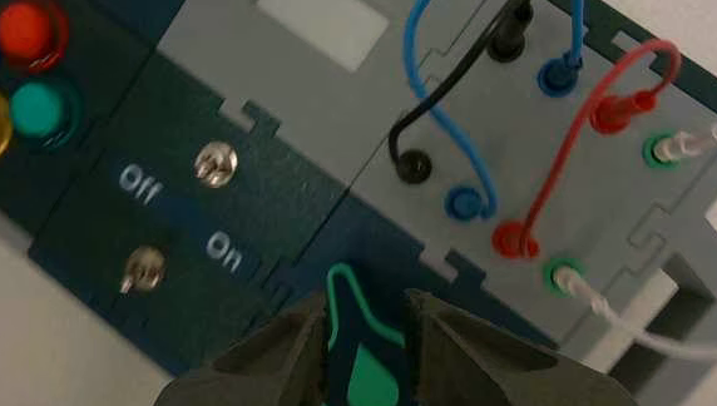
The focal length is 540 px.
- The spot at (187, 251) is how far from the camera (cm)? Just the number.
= 21.8
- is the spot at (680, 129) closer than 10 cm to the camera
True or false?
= False.
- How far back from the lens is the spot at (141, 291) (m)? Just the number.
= 0.221
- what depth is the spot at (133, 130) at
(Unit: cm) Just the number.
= 21.9
